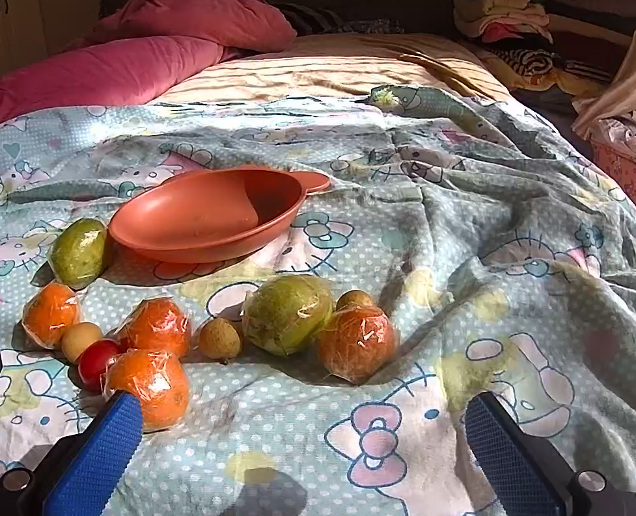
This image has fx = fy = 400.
Input: What's the depth to the point at x=187, y=341? [cm] Roughly is fine. Don't use digits.
Output: Twenty centimetres.
Input: Can you estimate how far the point at x=46, y=96 is from the point at x=430, y=34? [cm] Roughly is fine. Don't use digits.
Output: One hundred seventy-three centimetres.
Input: Need depth of the point at x=430, y=34 from the camera. [cm] Roughly is fine. Don't use digits.
Output: One hundred sixty-seven centimetres.
Input: The point at x=514, y=79 is how far from the camera? [cm] Roughly is fine. Don't use digits.
Output: One hundred twenty-eight centimetres.
Input: Compute the depth of the point at x=394, y=195 in camera coordinates. [cm] Roughly is fine. Don't use digits.
Output: Twenty-nine centimetres.
Input: Tell me how far into the scene the point at x=400, y=401 sits, measured from the camera. [cm] Roughly is fine. Don't use digits.
Output: Seventeen centimetres.
Input: Depth of the point at x=46, y=96 from the viewer? [cm] Roughly is fine. Don't use digits.
Output: Fifty-two centimetres.
